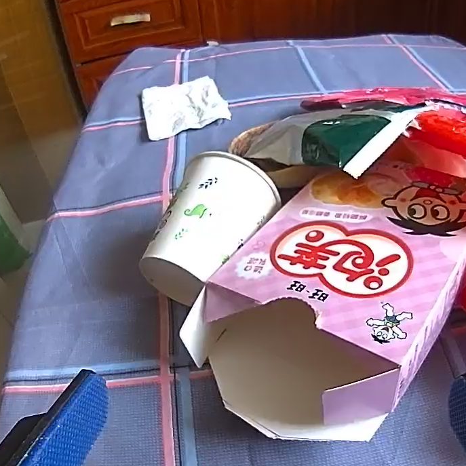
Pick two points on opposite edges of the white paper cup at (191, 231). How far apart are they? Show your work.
True size ~ 9.9 cm
Opposite edges: (147, 280), (253, 164)
Apparent size = sqrt((253 - 147)**2 + (280 - 164)**2) = 157 px
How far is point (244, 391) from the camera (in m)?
0.212
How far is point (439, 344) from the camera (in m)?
0.243
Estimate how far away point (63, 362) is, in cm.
24.4
